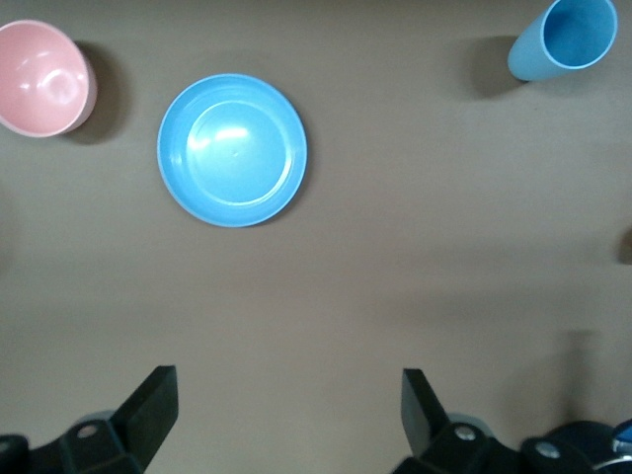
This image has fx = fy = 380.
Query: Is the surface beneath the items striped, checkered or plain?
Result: Plain
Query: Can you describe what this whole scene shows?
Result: A pink bowl, a blue plate and a blue cup are spread out on a plain greyish-beige surface. Two black gripper fingers reach in from the bottom of the view, and soft shadows fall beside the items.
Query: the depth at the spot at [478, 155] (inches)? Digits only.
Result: 20.5
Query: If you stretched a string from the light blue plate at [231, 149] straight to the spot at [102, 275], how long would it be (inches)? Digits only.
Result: 10.6
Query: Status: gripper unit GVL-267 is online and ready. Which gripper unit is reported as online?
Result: GVL-267
